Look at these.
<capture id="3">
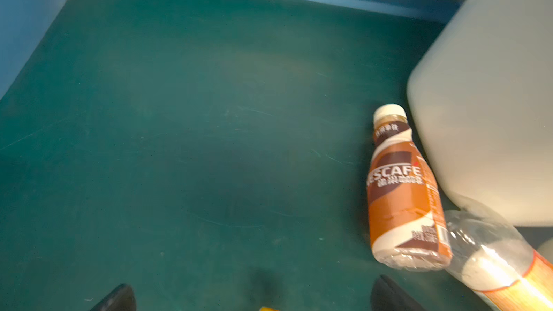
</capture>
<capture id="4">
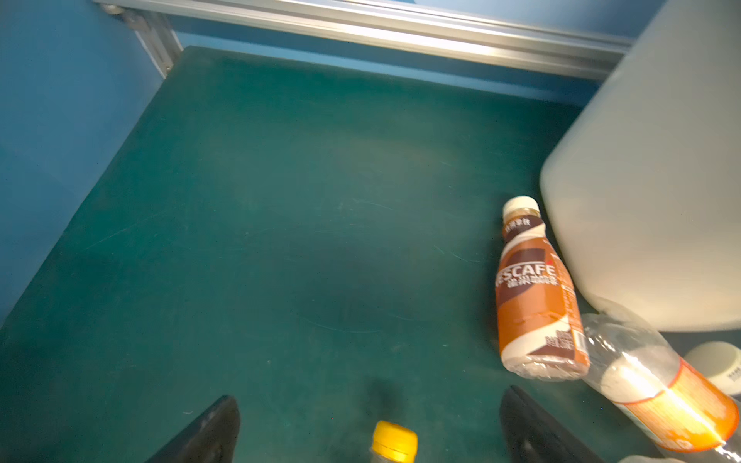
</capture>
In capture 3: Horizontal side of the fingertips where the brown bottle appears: right
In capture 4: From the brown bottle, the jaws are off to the left as seen in the photo.
